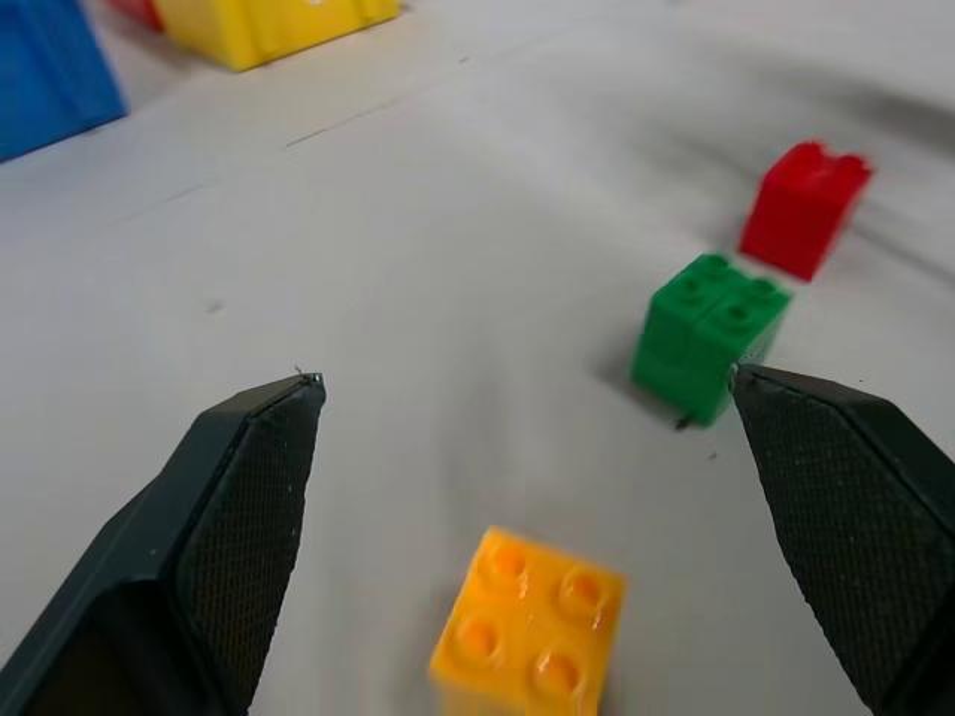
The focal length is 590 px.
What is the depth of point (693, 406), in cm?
17.8
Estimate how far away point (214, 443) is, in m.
0.069
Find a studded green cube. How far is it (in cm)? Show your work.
Location: (714, 319)
Edge pixels: (663, 397), (742, 274)
Apparent size = √((742 - 663)² + (397 - 274)²) = 146 px
Real size ≈ 4.3 cm
Depth = focal length × real size / apparent size = 590 × 4.3 / 146 = 17.4 cm
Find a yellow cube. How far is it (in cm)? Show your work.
Location: (525, 642)
Edge pixels: (451, 617), (609, 653)
Apparent size = √((609 - 451)² + (653 - 617)²) = 162 px
Real size ≈ 3.0 cm
Depth = focal length × real size / apparent size = 590 × 3.0 / 162 = 10.9 cm
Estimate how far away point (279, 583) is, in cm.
7.7
